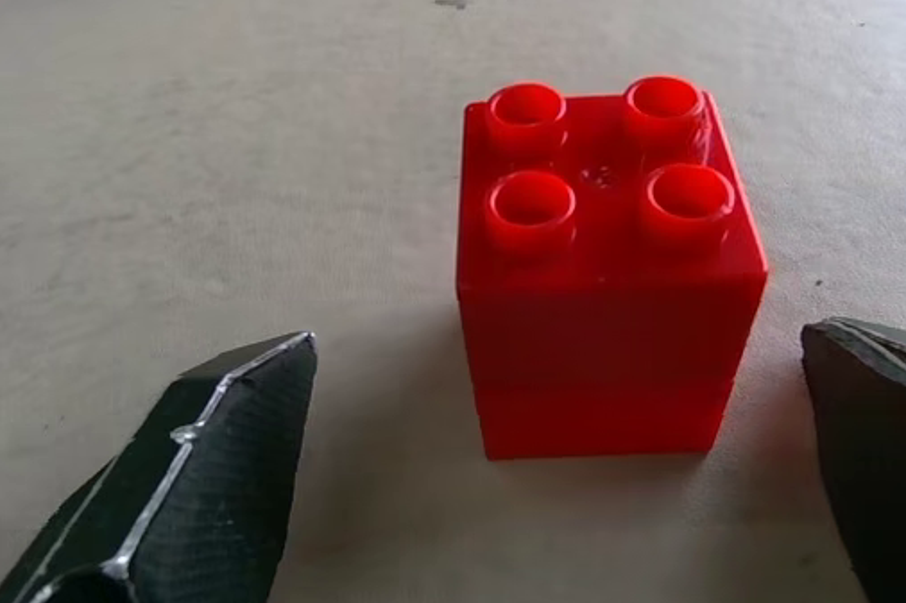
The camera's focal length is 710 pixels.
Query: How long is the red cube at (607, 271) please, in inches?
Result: 1.9 inches.
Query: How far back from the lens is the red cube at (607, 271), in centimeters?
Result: 7.5 centimeters.
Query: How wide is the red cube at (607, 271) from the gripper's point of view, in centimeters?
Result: 3.4 centimeters.
